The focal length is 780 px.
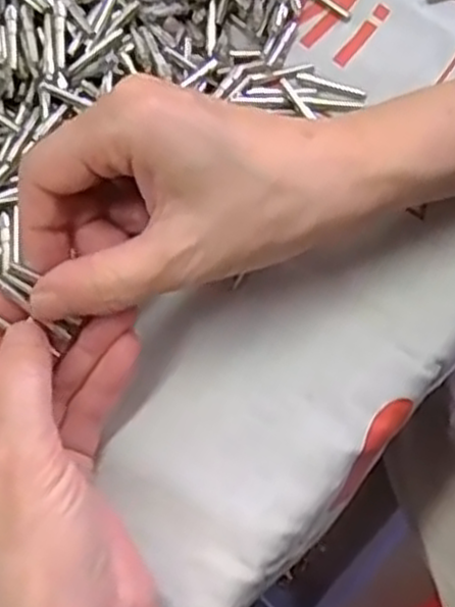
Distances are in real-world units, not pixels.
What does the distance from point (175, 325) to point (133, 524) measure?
7.3 centimetres

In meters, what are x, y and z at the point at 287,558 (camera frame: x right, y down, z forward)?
(0.021, 0.091, 0.277)

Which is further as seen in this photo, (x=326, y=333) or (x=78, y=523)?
(x=326, y=333)

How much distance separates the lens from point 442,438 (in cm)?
53.1

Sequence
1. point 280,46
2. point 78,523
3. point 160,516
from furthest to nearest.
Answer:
point 280,46
point 160,516
point 78,523

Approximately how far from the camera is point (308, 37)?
330 millimetres

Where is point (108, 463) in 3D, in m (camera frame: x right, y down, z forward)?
(-0.042, 0.058, 0.281)

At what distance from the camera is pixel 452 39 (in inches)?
12.68

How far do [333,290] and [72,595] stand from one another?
0.142 metres

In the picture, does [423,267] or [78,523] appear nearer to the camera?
[78,523]

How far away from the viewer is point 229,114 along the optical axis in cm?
24.0

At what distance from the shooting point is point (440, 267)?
0.296m

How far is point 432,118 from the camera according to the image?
0.249m

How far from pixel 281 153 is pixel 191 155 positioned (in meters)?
0.028

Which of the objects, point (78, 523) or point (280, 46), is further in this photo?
point (280, 46)

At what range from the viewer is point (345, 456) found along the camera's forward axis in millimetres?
278

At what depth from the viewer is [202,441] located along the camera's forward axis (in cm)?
28.0

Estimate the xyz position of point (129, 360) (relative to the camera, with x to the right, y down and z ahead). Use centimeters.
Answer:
(-3.3, 1.9, 26.3)

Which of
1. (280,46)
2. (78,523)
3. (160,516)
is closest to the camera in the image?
(78,523)

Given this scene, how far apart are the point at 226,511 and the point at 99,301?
0.089 metres

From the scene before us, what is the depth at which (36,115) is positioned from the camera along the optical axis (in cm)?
31.1

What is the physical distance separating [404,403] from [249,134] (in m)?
0.116

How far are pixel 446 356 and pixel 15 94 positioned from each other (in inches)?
7.79
